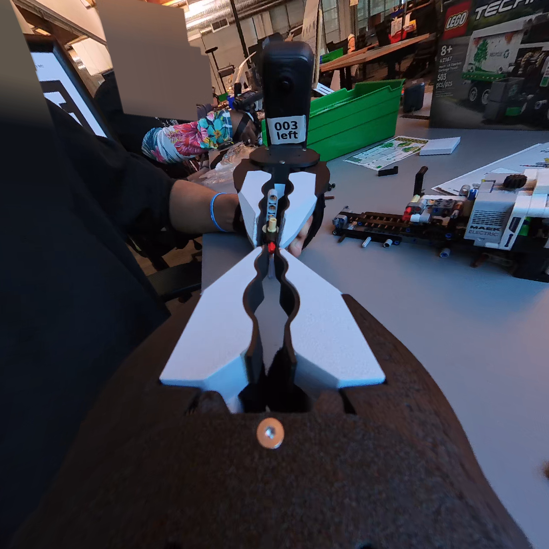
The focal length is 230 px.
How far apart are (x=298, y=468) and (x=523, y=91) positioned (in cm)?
59.4

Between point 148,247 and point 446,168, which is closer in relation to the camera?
point 446,168

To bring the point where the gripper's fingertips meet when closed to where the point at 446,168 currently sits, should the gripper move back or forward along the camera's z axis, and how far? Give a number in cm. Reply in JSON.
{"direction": "forward", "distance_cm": 21.5}

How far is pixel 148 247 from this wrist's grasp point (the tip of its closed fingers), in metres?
0.651

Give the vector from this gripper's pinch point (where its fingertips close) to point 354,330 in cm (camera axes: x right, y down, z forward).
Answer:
(2.8, 3.4, -7.3)

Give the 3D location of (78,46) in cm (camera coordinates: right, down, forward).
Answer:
(-368.2, -428.4, 432.7)

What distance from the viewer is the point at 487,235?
19.4 centimetres

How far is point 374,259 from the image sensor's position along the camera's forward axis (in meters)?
0.266

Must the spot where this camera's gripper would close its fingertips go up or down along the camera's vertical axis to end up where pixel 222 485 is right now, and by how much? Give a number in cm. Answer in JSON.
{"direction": "down", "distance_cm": 5.4}

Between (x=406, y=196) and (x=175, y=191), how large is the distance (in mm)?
397

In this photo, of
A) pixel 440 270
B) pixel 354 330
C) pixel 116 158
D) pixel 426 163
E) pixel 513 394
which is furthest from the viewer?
pixel 426 163

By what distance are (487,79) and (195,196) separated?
0.540 m

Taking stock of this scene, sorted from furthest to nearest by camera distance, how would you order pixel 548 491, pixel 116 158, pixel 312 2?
pixel 312 2 → pixel 116 158 → pixel 548 491

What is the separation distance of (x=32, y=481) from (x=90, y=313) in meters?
0.137

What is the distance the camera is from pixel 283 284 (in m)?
0.104

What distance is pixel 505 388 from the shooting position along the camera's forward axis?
14.8 centimetres

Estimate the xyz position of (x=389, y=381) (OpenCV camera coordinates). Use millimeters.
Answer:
(32, 30, 64)

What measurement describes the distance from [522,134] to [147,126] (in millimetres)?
998

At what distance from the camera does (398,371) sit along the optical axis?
6.6 cm

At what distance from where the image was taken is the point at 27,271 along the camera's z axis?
209 millimetres

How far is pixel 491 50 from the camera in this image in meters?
0.370

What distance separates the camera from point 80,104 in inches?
20.53

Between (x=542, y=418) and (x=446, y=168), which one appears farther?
(x=446, y=168)

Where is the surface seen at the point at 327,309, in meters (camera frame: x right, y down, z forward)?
(0.020, 0.013, 0.088)

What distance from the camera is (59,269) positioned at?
23.0 centimetres

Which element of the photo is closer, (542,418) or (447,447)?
(447,447)

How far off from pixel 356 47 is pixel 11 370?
682.7cm
